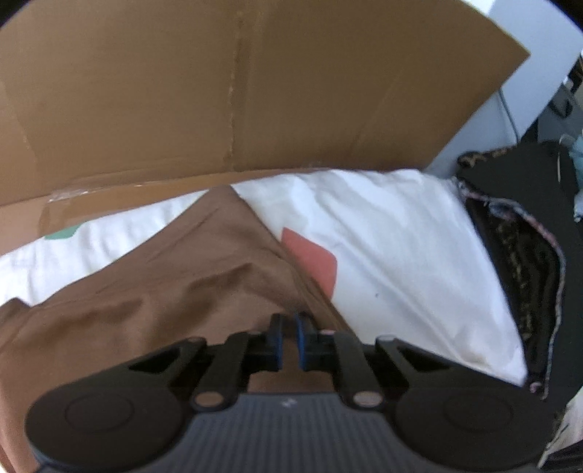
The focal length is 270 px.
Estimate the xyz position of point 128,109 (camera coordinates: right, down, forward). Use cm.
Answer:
(-13.0, -11.4, 16.5)

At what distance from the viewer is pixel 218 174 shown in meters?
0.253

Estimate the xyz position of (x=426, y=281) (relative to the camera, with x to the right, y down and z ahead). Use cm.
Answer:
(11.6, 2.6, 20.7)

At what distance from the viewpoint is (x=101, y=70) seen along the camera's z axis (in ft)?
0.411

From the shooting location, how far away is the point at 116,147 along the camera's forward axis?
192mm

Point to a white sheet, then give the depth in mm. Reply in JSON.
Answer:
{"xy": [401, 237], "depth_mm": 219}

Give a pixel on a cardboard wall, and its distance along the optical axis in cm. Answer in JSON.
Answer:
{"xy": [255, 91], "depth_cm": 17.8}

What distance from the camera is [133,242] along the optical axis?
19.0 centimetres

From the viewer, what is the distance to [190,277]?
0.155 m

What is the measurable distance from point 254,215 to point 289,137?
0.088m

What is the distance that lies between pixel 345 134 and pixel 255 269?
153mm

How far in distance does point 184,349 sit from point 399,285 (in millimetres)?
172

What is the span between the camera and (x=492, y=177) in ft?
0.681

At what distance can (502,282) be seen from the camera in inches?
8.50

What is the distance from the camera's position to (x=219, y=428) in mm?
50

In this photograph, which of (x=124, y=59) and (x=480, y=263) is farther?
(x=480, y=263)

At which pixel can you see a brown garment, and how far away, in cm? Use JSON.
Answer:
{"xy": [200, 284], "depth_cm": 15.4}

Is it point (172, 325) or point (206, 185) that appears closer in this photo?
point (172, 325)

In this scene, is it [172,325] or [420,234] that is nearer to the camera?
[172,325]

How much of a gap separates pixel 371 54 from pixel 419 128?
0.100m
